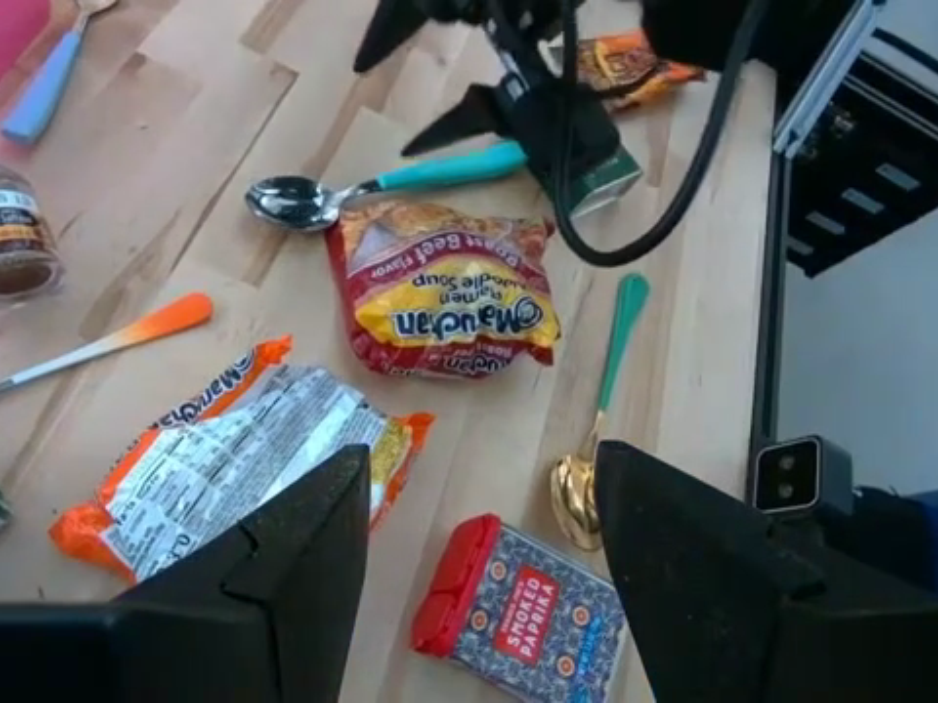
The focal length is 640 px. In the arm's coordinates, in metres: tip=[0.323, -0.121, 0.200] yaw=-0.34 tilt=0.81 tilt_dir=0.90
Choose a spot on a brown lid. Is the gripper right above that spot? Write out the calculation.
Brown lid: pixel (10, 278)
Where the gripper would land: (301, 568)
Offset right in the picture ≈ -0.142 m
Offset up in the picture ≈ 0.117 m
Picture right, in the arm's axes = (cos(yaw), sin(yaw)) = (cos(-0.34), sin(-0.34)) = (0.943, -0.333)
Picture up, in the arm's axes = (-sin(yaw), cos(yaw)) = (0.333, 0.943)
Move = offset right · picture right + offset up · picture up = -0.142 · (0.943, -0.333) + 0.117 · (0.333, 0.943) = (-0.095, 0.158) m
New position = tip + move = (0.323, -0.121) + (-0.095, 0.158) = (0.228, 0.037) m
Distance to move = √((-0.095)² + 0.158²) = 0.184 m
Lined up (within 0.02 m)? 0.184 ≥ 0.02, so no
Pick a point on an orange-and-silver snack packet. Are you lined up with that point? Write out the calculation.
Orange-and-silver snack packet: pixel (245, 455)
Where the gripper would land: (301, 568)
Offset right in the picture ≈ -0.033 m
Offset up in the picture ≈ 0.042 m
Picture right, in the arm's axes = (cos(yaw), sin(yaw)) = (cos(-0.34), sin(-0.34)) = (0.943, -0.333)
Picture up, in the arm's axes = (-sin(yaw), cos(yaw)) = (0.333, 0.943)
Move = offset right · picture right + offset up · picture up = -0.033 · (0.943, -0.333) + 0.042 · (0.333, 0.943) = (-0.017, 0.051) m
New position = tip + move = (0.323, -0.121) + (-0.017, 0.051) = (0.306, -0.070) m
Distance to move = √((-0.017)² + 0.051²) = 0.054 m
Lined up (within 0.02 m)? 0.054 ≥ 0.02, so no
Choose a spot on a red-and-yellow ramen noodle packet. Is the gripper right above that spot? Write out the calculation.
Red-and-yellow ramen noodle packet: pixel (446, 303)
Where the gripper would land: (301, 568)
Offset right in the picture ≈ 0.058 m
Offset up in the picture ≈ 0.129 m
Picture right, in the arm's axes = (cos(yaw), sin(yaw)) = (cos(-0.34), sin(-0.34)) = (0.943, -0.333)
Picture up, in the arm's axes = (-sin(yaw), cos(yaw)) = (0.333, 0.943)
Move = offset right · picture right + offset up · picture up = 0.058 · (0.943, -0.333) + 0.129 · (0.333, 0.943) = (0.098, 0.102) m
New position = tip + move = (0.323, -0.121) + (0.098, 0.102) = (0.421, -0.019) m
Distance to move = √(0.098² + 0.102²) = 0.141 m
Lined up (within 0.02 m)? 0.141 ≥ 0.02, so no
